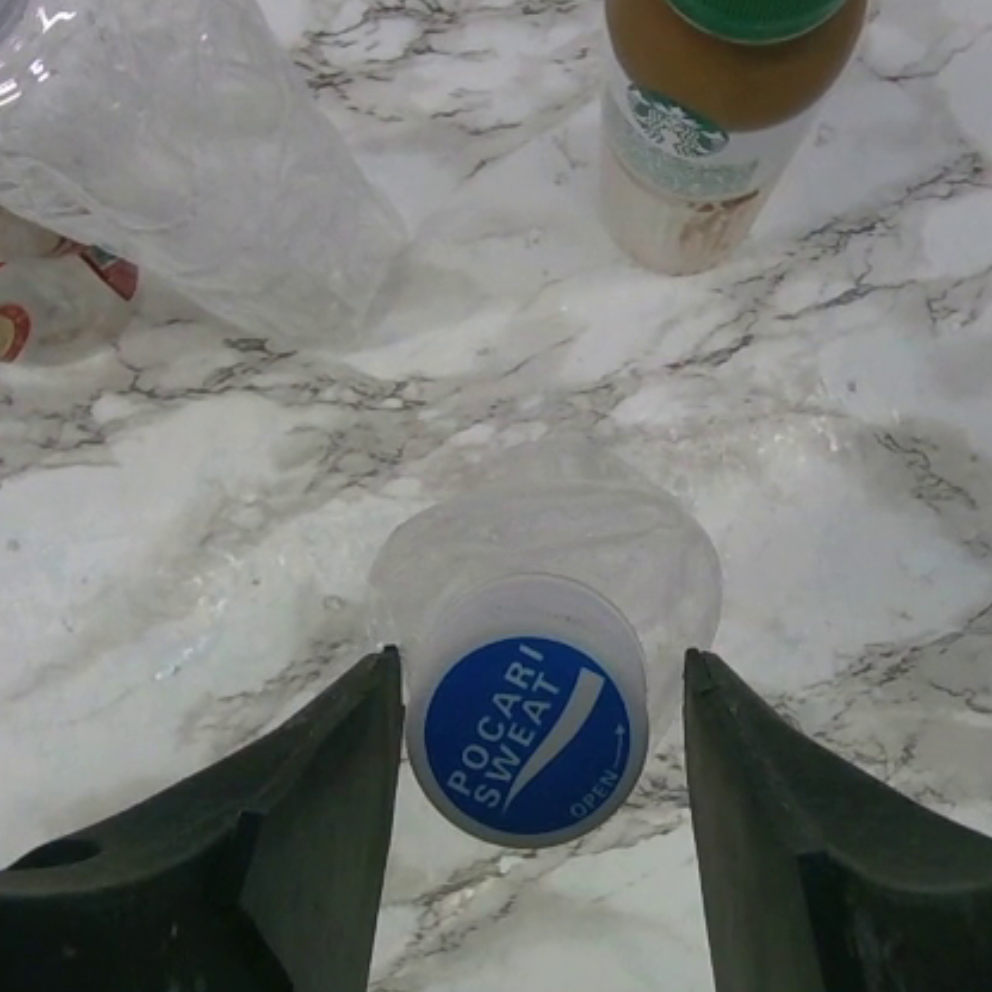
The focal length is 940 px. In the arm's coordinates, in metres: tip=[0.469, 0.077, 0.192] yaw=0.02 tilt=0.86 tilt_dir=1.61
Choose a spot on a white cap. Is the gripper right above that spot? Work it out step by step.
White cap: pixel (525, 680)
Going straight down, the gripper lands at: (547, 677)
Gap right in the image ≈ -0.001 m
Gap up in the image ≈ 0.002 m
Image right, in the arm's axes = (cos(yaw), sin(yaw)) = (cos(0.02), sin(0.02)) = (1.000, 0.020)
Image up, in the arm's axes = (-sin(yaw), cos(yaw)) = (-0.020, 1.000)
Move = gap right · image right + gap up · image up = -0.001 · (1.000, 0.020) + 0.002 · (-0.020, 1.000) = (-0.001, 0.002) m
New position = tip + move = (0.469, 0.077) + (-0.001, 0.002) = (0.468, 0.079) m
Distance to move = √((-0.001)² + 0.002²) = 0.002 m
Lined up (within 0.02 m)? 0.002 < 0.02, so yes
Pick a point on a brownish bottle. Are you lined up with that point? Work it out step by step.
Brownish bottle: pixel (728, 60)
Going straight down, the gripper lands at: (547, 677)
Gap right in the image ≈ 0.033 m
Gap up in the image ≈ 0.109 m
Image right, in the arm's axes = (cos(yaw), sin(yaw)) = (cos(0.02), sin(0.02)) = (1.000, 0.020)
Image up, in the arm's axes = (-sin(yaw), cos(yaw)) = (-0.020, 1.000)
Move = gap right · image right + gap up · image up = 0.033 · (1.000, 0.020) + 0.109 · (-0.020, 1.000) = (0.031, 0.110) m
New position = tip + move = (0.469, 0.077) + (0.031, 0.110) = (0.500, 0.187) m
Distance to move = √(0.031² + 0.110²) = 0.114 m
Lined up (within 0.02 m)? 0.114 ≥ 0.02, so no
